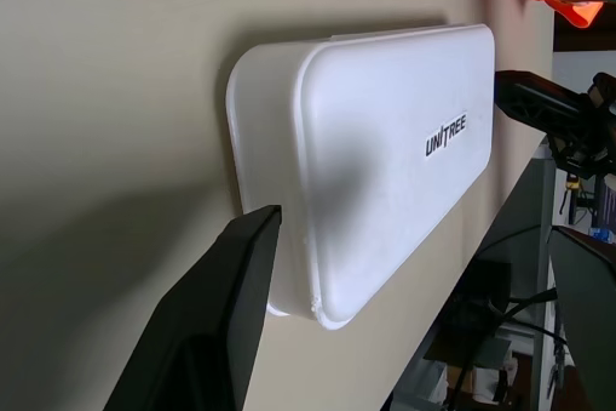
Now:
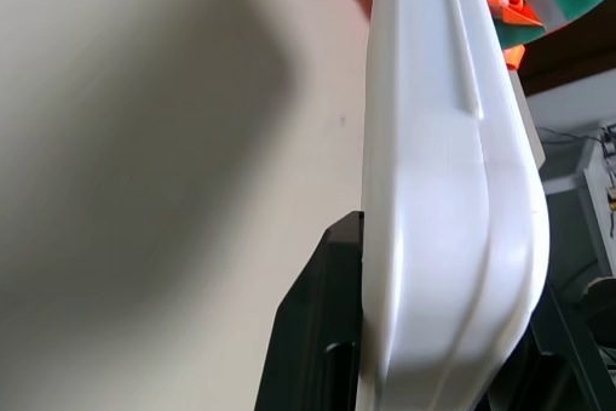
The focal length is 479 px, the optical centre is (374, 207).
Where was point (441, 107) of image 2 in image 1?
moved
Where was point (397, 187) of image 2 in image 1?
moved
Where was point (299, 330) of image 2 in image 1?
on the gripper
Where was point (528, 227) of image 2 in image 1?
moved
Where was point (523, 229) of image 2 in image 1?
moved
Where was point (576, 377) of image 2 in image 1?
on the gripper
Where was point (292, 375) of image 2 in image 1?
on the gripper
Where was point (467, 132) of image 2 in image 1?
moved
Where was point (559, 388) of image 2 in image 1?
on the gripper
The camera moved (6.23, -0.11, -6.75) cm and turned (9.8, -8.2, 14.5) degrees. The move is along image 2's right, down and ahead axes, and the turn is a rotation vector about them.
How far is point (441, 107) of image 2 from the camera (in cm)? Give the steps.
Same point in image 1: it moved, so can't triangulate
Depth ≈ 8.7 cm
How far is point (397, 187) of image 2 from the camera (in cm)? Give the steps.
Same point in image 1: it moved, so can't triangulate
Depth ≈ 7.6 cm
